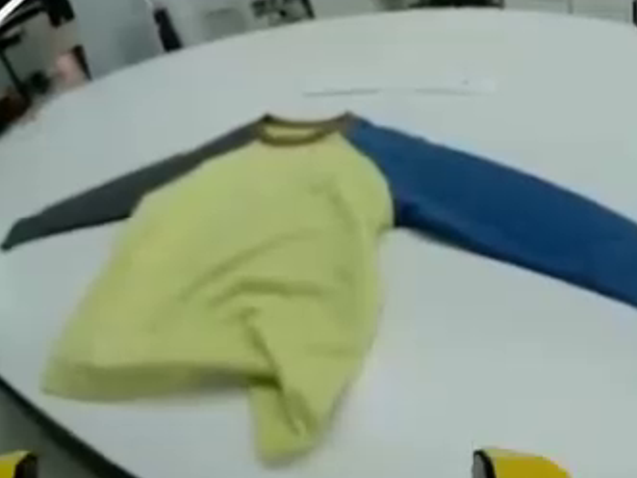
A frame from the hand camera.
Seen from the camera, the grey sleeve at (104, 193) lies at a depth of 0.545 m.
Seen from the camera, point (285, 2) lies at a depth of 2.507 m.
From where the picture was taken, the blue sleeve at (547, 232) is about 0.299 m away.
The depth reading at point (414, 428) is 0.214 m.
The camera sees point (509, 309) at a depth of 0.260 m.
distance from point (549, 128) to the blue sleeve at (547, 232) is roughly 0.196 m
